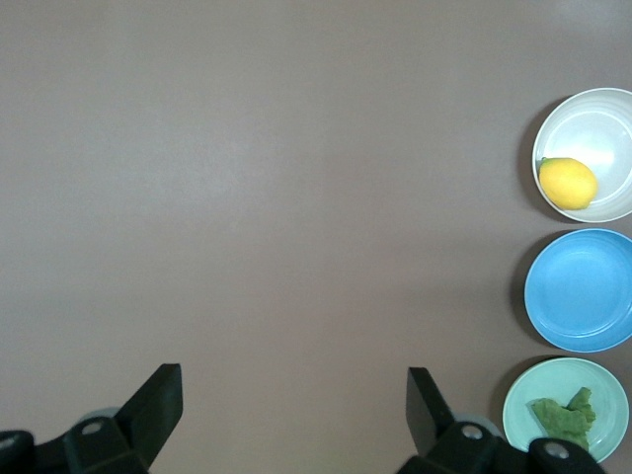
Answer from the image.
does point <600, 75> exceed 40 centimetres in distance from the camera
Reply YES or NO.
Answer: YES
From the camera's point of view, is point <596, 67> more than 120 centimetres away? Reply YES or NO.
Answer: NO
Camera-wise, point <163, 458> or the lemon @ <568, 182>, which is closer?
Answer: the lemon @ <568, 182>
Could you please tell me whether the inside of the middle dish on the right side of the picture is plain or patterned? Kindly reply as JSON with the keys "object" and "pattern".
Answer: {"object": "middle dish", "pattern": "plain"}
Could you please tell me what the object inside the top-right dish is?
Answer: It is a lemon.
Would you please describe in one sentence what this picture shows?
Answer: A white bowl holding a lemon, an empty blue dish and a pale green dish holding a leafy green item are lined up along the right side of a plain greyish-beige surface, with two black gripper fingers at the bottom.
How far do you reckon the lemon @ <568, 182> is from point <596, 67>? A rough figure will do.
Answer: 19 centimetres
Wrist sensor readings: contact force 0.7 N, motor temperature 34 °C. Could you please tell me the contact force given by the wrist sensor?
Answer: The contact force is 0.7 N.
